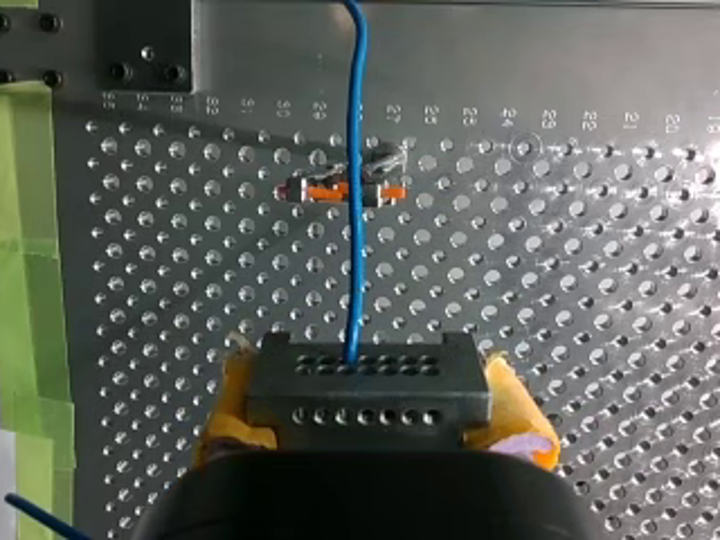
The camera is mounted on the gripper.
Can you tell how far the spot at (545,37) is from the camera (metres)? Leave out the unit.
0.344

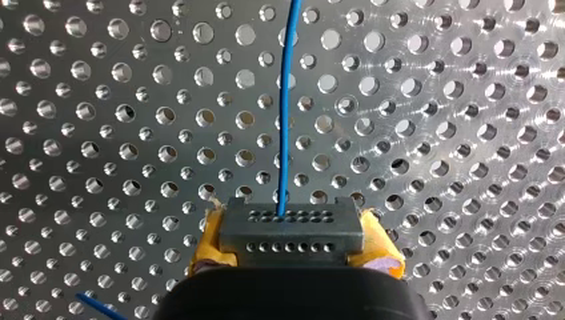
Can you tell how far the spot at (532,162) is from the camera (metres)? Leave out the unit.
0.205

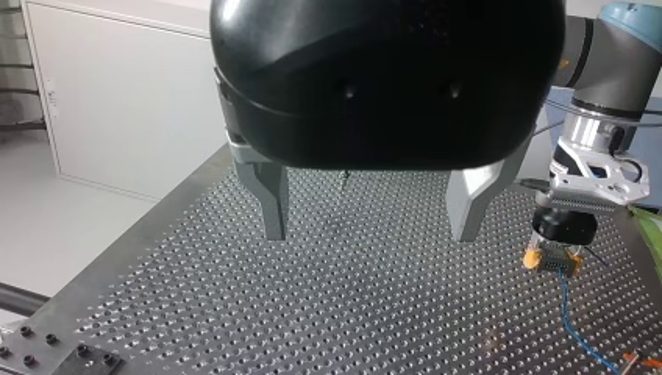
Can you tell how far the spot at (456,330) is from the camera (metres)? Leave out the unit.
0.607

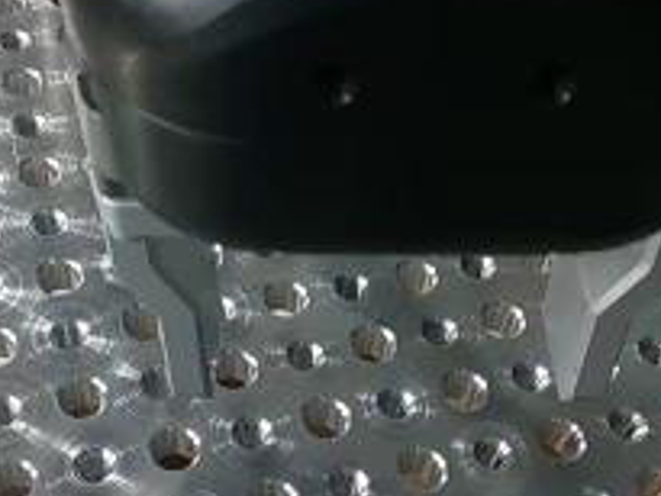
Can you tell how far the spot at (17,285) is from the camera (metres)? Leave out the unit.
0.191

